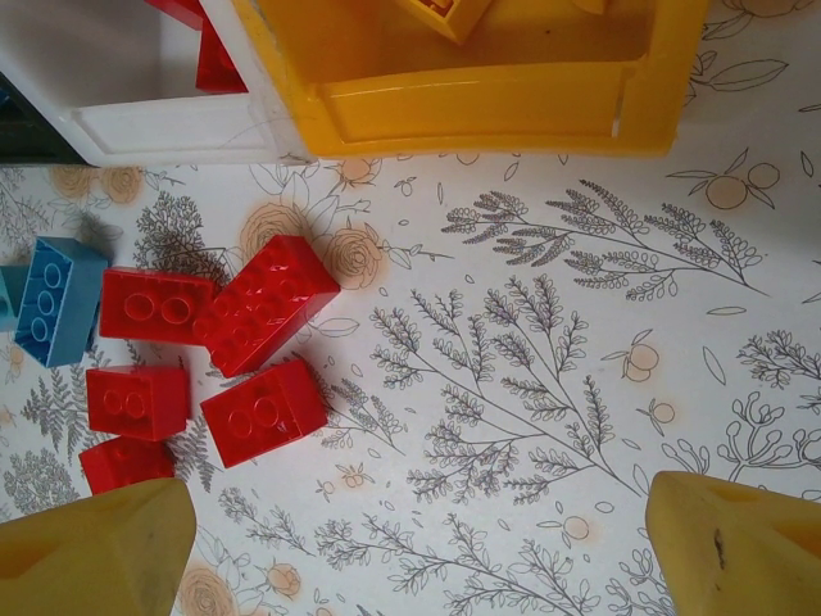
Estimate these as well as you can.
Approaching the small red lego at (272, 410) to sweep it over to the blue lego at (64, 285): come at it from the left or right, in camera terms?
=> right
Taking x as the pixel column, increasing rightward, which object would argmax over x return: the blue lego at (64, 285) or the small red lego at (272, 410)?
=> the small red lego
